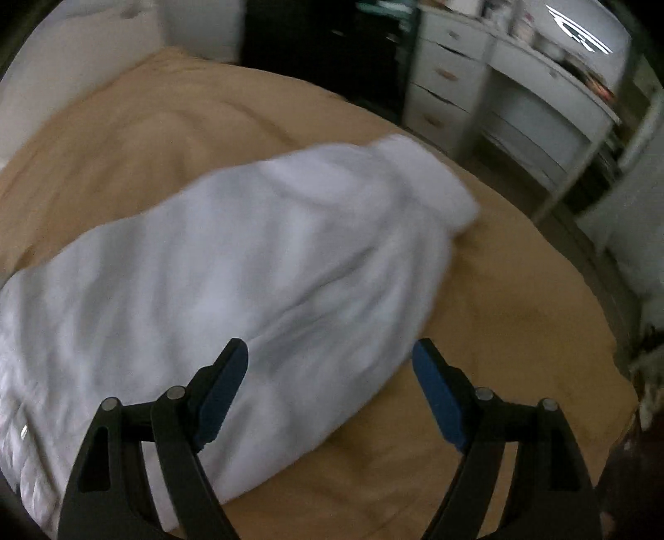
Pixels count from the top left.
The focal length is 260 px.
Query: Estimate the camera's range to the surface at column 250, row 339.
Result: 5.0 in
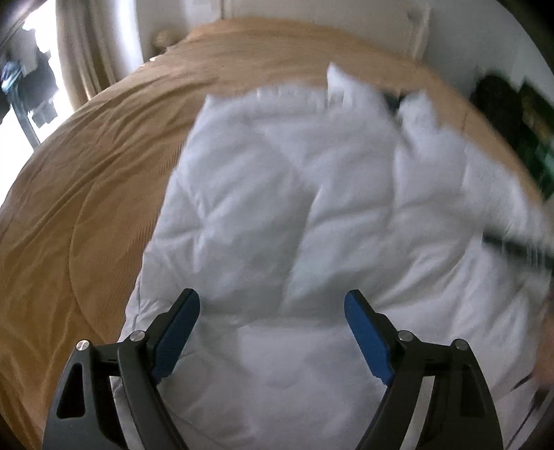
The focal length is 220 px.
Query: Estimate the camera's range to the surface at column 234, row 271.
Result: 5.6 in
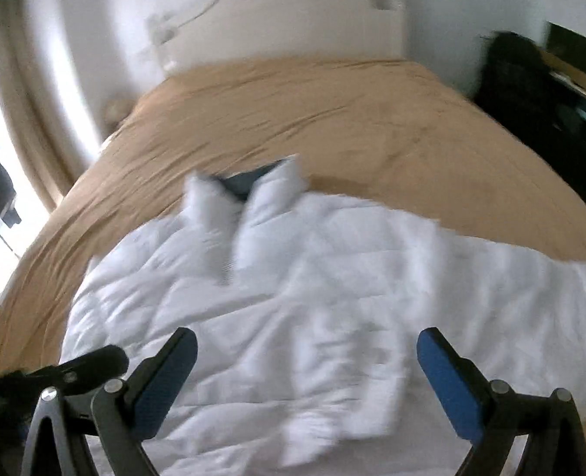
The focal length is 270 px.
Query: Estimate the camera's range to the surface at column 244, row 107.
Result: 32.8 in
